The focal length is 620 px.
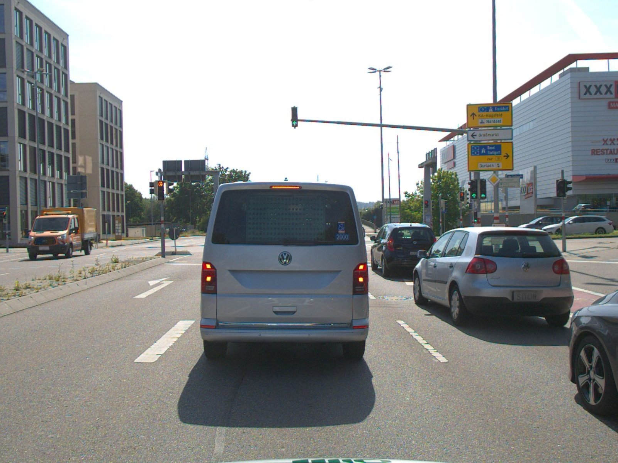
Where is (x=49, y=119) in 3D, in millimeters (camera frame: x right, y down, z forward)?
(-31830, -13181, 76486)

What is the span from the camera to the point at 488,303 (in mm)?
9041

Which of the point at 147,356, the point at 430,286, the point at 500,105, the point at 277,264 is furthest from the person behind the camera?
the point at 500,105

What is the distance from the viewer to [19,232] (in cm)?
6739

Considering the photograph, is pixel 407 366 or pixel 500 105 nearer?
pixel 407 366

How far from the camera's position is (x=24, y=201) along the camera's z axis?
2718 inches

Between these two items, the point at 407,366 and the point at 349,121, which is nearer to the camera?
the point at 407,366

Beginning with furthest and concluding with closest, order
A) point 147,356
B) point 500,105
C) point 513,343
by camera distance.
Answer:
point 500,105 → point 513,343 → point 147,356

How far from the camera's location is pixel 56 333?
29.0 ft

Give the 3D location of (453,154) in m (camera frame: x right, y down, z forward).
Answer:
(6.41, -3.28, 27.72)

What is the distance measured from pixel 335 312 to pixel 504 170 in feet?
74.0

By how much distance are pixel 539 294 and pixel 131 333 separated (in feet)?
19.1

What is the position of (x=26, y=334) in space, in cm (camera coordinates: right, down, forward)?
(-392, 136, 867)

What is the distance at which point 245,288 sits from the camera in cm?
643

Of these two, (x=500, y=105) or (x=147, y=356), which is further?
(x=500, y=105)

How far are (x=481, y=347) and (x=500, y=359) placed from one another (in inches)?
27.3

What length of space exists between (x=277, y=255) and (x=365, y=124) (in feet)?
70.9

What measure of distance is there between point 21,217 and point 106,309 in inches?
2517

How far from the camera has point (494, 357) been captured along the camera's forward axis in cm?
725

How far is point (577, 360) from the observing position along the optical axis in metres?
5.65

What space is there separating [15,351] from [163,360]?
2.00 meters

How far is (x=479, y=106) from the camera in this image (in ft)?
89.3

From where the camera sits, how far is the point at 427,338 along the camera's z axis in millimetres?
8421
